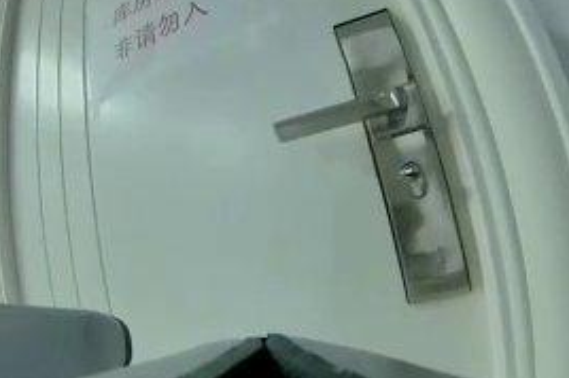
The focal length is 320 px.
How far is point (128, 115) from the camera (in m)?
0.475
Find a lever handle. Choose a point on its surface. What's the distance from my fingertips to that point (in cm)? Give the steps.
Where the fingertips would meet: at (248, 336), depth ~ 10.7 cm
Lever handle: at (391, 100), depth ~ 28.2 cm
Forward = object depth - fingertip depth = 28.2 - 10.7 = 17.5 cm
Right of the fingertips ~ 12.2 cm
Down from the fingertips ~ -13.2 cm
Distance = sqrt(forward**2 + right**2 + down**2) = sqrt(17.5**2 + 12.2**2 + (-13.2)**2) = 25.1 cm
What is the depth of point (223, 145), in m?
0.410
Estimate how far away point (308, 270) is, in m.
0.358
